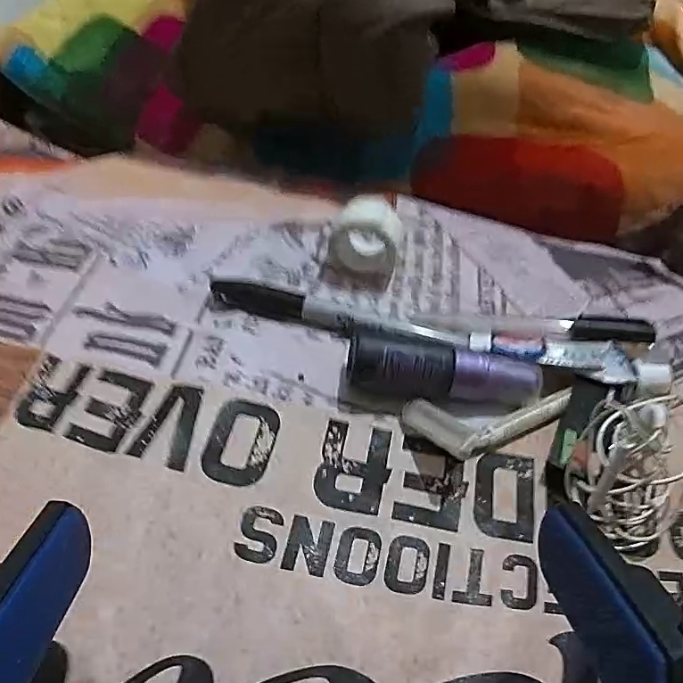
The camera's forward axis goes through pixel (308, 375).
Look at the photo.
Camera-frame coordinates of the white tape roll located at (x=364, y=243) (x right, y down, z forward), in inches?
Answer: (1.0, -2.2, 10.9)
